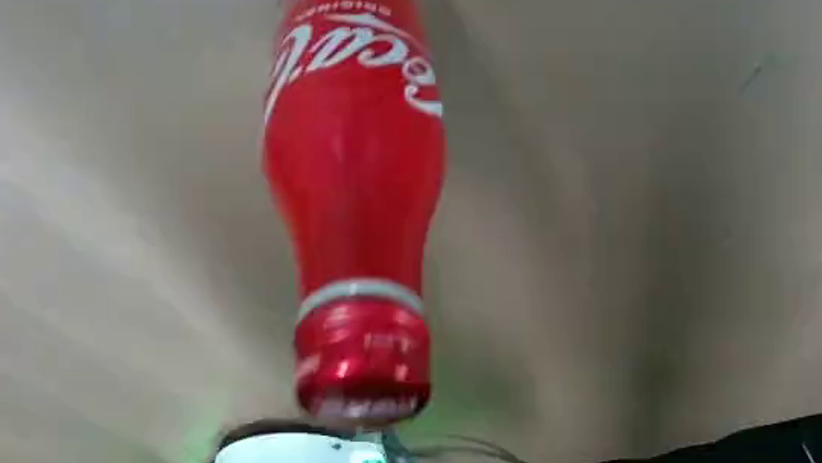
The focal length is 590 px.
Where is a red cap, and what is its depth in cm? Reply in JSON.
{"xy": [360, 348], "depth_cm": 11.3}
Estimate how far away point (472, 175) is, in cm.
31.4
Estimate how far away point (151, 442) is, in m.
0.54
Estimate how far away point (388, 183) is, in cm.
13.4
